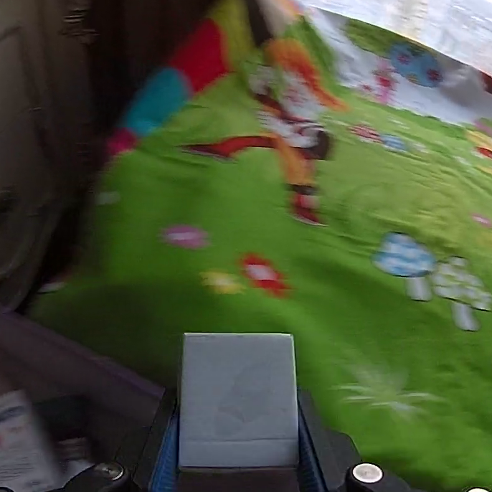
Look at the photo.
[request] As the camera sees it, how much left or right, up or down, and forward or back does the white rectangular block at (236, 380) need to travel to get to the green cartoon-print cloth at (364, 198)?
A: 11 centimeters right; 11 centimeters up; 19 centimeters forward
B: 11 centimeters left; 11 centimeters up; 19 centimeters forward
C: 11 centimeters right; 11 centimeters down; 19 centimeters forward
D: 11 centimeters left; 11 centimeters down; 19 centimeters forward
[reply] A
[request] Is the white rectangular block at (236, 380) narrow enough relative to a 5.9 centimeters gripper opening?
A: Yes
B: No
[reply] A
